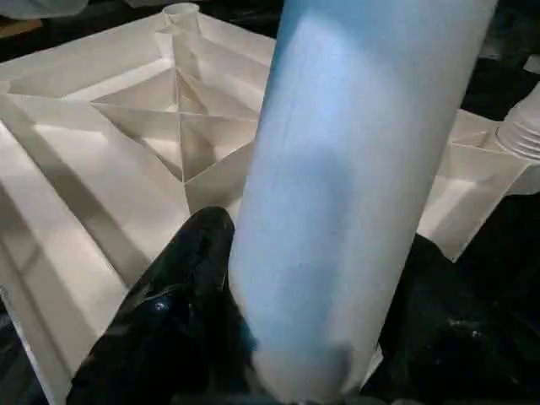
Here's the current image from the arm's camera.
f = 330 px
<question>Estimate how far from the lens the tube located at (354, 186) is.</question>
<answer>2.5 in</answer>
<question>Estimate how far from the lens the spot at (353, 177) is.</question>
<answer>2.5 in</answer>
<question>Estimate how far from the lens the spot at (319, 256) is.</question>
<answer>2.6 in</answer>
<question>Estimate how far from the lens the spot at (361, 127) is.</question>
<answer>2.4 in</answer>
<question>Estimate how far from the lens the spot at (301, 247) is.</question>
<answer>2.7 in</answer>
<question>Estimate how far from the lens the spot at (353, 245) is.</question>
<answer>2.6 in</answer>
